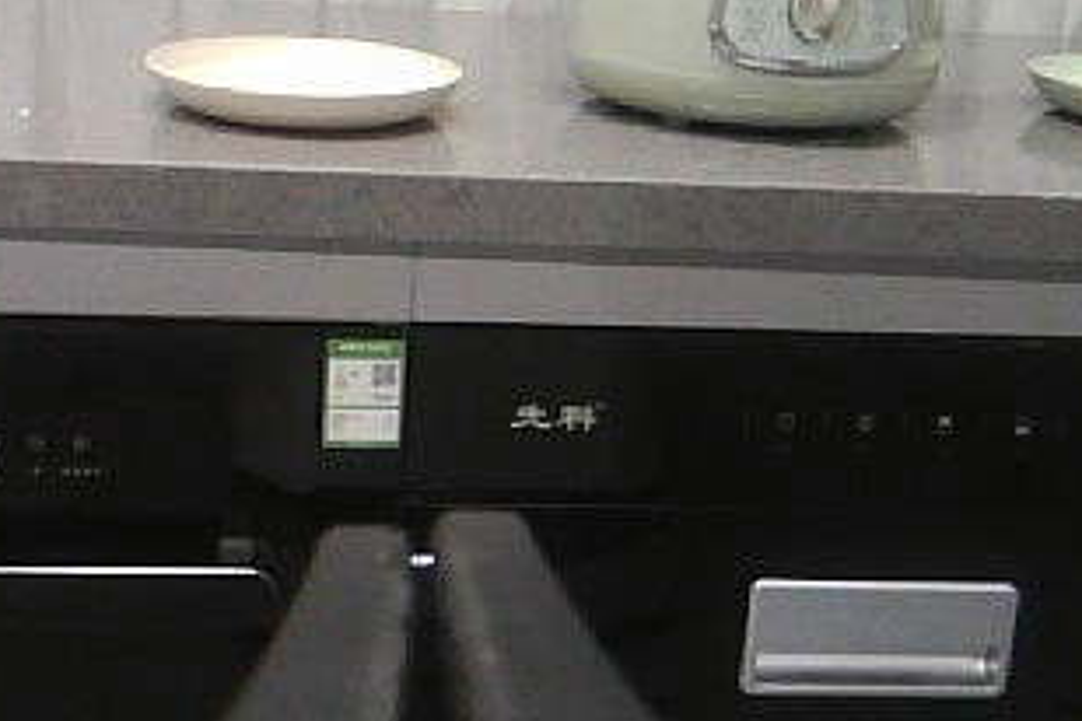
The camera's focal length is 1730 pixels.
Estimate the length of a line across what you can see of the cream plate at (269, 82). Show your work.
Actual size: about 18.7 cm
Edge pixels: (162, 82), (456, 82)
Apparent size = 456 - 162 = 294 px
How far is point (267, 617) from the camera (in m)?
0.979
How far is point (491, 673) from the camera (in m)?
0.094
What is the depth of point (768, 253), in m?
0.959
